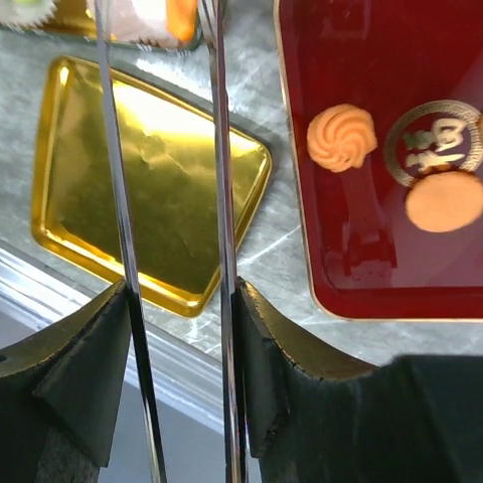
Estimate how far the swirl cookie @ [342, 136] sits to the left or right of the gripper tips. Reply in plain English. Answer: Taken left-right from the claw, the swirl cookie @ [342, 136] is located 93 mm right.
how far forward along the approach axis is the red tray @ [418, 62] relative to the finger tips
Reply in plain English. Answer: The forward offset of the red tray @ [418, 62] from the gripper's fingertips along the gripper's pointing direction is 138 mm.
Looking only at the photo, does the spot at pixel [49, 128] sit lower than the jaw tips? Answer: No.
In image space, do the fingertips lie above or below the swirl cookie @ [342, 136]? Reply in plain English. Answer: The fingertips appear below the swirl cookie @ [342, 136] in the photo.
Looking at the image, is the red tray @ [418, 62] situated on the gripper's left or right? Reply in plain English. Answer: Relative to the end effector, the red tray @ [418, 62] falls on the right.
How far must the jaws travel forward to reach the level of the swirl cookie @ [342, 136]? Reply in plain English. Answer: Moving straight along its axis, the tool tip reaches the level of the swirl cookie @ [342, 136] after 122 mm.
